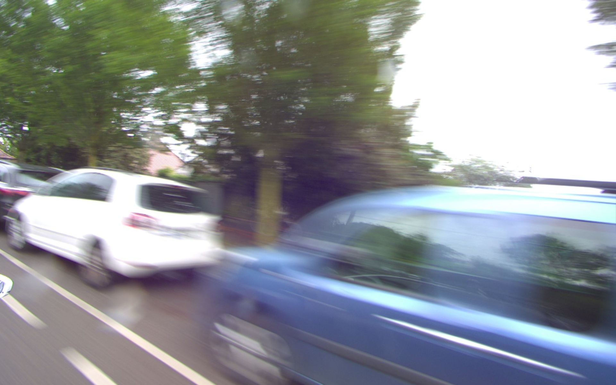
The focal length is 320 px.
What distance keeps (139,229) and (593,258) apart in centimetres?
448

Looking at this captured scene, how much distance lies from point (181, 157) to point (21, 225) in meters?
7.02

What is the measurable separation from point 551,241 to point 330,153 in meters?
8.59

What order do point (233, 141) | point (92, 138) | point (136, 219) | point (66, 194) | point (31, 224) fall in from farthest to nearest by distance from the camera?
1. point (92, 138)
2. point (233, 141)
3. point (31, 224)
4. point (66, 194)
5. point (136, 219)

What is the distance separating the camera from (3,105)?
12.6 metres

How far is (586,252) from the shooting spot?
1.54 meters

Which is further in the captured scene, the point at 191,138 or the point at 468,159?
the point at 468,159

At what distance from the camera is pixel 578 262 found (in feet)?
5.20

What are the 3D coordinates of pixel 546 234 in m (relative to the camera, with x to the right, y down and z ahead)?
(1.27, 0.17, 1.70)

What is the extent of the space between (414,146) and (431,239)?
26.1 feet

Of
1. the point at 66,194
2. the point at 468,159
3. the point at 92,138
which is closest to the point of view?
the point at 66,194

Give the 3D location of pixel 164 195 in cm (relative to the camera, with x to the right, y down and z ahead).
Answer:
(-208, -8, 455)

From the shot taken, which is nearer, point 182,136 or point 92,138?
point 92,138

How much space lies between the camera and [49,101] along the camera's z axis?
10389 millimetres

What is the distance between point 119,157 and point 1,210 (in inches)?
451

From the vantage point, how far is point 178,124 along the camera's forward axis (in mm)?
11482

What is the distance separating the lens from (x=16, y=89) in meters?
12.3

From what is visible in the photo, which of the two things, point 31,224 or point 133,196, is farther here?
point 31,224

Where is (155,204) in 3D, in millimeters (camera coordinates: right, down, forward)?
(-2103, 51, 4334)

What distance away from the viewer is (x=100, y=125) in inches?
412

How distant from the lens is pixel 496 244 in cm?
181

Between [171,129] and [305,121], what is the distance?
27.2 ft

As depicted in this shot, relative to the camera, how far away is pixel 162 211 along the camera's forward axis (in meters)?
4.44
